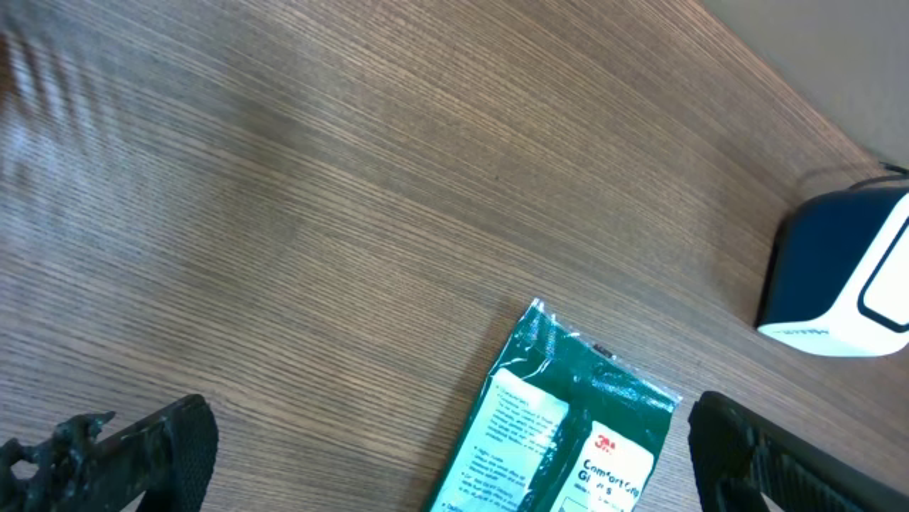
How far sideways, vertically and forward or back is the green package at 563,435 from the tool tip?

Should be 2.6 inches right, 5.7 inches down and 5.1 inches forward.

